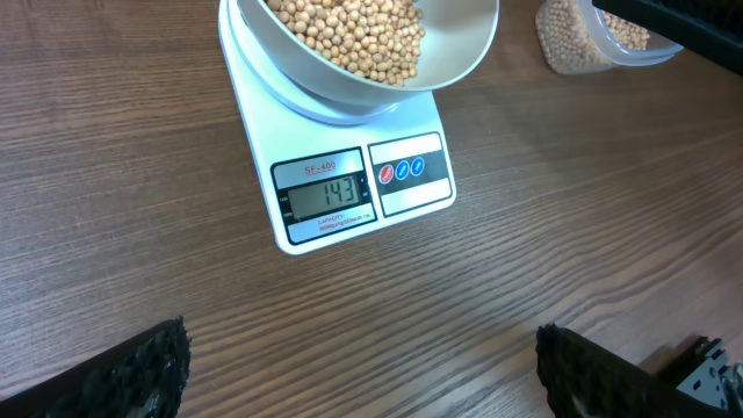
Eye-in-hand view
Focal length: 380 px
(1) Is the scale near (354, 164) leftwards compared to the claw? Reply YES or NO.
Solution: YES
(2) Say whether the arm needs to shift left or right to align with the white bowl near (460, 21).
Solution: The white bowl near (460, 21)? right.
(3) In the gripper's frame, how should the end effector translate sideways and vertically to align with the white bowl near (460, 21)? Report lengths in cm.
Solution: The gripper should go 6.1cm to the right and 7.5cm up.
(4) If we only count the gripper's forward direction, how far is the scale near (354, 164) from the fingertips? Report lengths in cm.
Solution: Looks like 18.6cm.
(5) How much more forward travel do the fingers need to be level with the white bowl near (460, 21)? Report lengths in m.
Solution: The white bowl near (460, 21): 0.220m.
